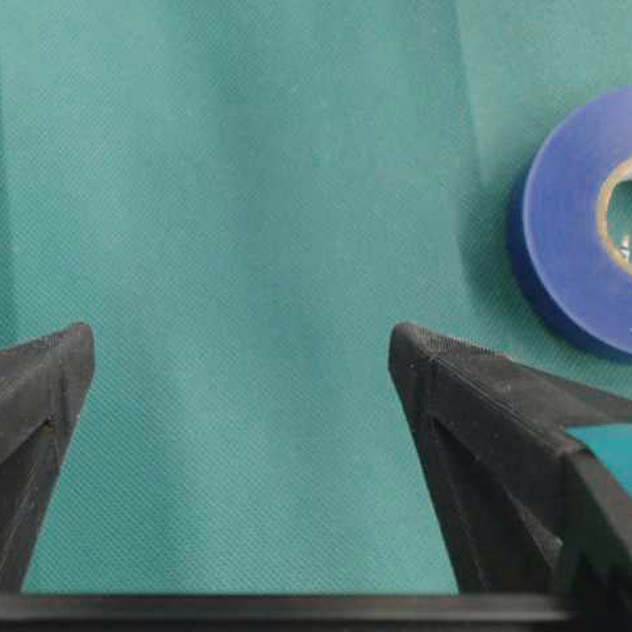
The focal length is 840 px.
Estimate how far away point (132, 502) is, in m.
0.233
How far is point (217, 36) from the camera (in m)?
0.254
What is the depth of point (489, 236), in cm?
23.9
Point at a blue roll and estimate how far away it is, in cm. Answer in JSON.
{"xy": [589, 292], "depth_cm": 21.7}
